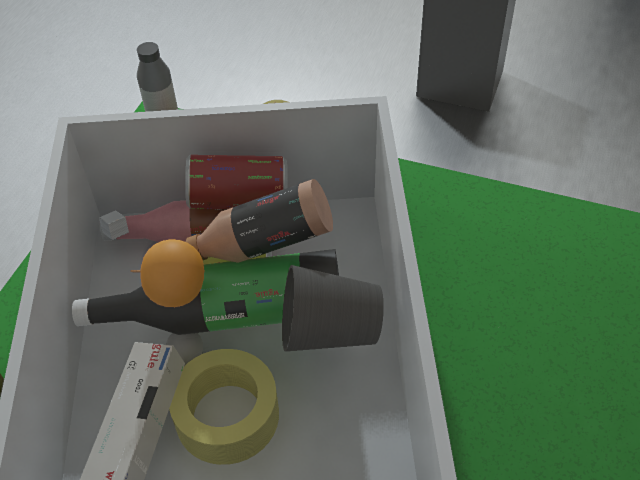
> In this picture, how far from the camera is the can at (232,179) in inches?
38.3 inches from the camera.
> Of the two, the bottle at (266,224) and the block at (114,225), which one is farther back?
That would be the block.
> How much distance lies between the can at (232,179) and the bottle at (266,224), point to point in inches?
The distance is about 5.2 inches.
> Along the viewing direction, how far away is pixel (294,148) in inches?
Roughly 40.9 inches.
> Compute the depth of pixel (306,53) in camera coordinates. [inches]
The depth is 95.8 inches.
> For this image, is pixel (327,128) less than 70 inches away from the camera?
yes
